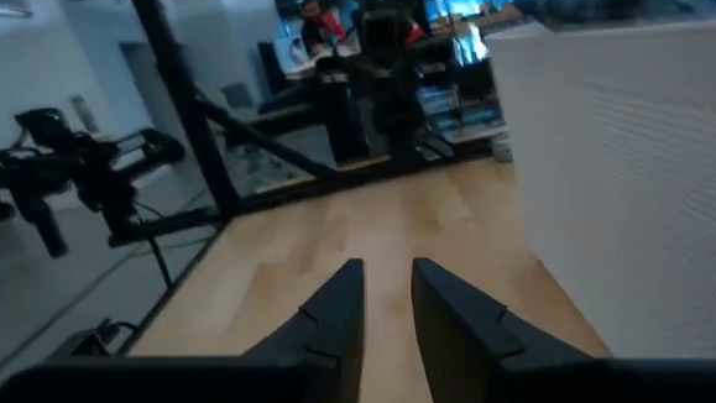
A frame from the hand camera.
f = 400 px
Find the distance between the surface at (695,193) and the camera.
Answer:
Approximately 0.155 meters.
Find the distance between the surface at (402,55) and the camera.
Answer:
Approximately 0.565 meters.
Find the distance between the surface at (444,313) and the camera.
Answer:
Approximately 0.078 meters.
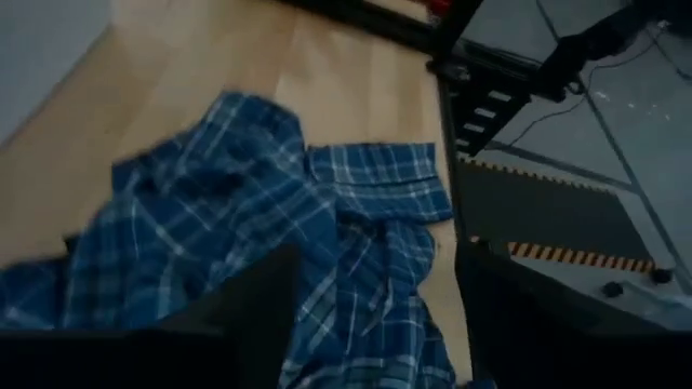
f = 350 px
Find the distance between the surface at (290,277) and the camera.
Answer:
Approximately 0.092 meters.
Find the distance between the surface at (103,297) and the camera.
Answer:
Approximately 0.210 meters.
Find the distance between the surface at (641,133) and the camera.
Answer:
Approximately 2.749 meters.
